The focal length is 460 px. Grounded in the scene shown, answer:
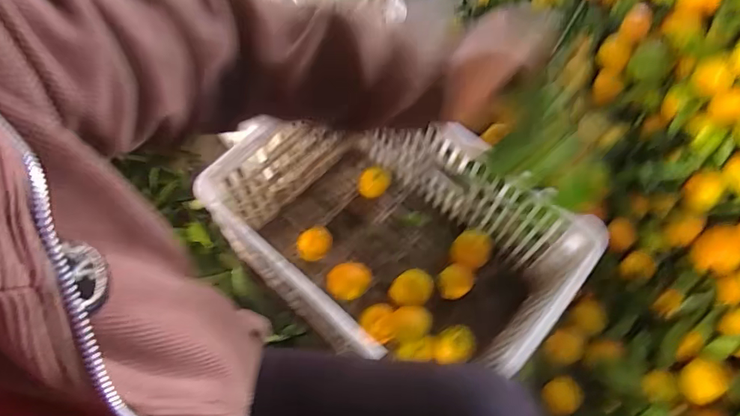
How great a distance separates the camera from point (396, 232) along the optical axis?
89.5 cm

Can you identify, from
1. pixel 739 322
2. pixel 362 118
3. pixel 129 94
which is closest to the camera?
pixel 129 94

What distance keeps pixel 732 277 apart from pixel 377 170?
0.604 meters

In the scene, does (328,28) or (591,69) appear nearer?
(328,28)

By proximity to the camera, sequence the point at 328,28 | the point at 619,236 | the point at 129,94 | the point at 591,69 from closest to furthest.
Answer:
the point at 129,94, the point at 328,28, the point at 619,236, the point at 591,69

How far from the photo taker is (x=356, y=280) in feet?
2.635

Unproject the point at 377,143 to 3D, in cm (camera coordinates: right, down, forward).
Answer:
(1.5, -13.3, 94.7)

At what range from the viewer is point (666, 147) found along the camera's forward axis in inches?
32.43

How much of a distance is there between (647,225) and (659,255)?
53 millimetres

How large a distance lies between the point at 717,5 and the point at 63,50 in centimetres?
96.9

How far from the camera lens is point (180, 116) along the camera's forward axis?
29.8 cm

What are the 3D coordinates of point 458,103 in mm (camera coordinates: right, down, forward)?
(71, -84, 372)

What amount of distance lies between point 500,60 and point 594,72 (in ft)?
2.055

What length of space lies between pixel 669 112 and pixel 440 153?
414 mm

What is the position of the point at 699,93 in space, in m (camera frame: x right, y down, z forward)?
(0.541, -0.189, 0.759)

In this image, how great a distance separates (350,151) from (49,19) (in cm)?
74.0

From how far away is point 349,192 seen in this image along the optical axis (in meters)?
0.921

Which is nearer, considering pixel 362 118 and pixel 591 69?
pixel 362 118

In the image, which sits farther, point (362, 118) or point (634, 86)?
point (634, 86)

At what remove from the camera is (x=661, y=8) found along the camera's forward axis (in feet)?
2.859

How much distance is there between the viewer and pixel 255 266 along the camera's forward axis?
0.777 meters

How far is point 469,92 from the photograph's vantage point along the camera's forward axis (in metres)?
0.370

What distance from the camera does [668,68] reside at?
2.630 feet
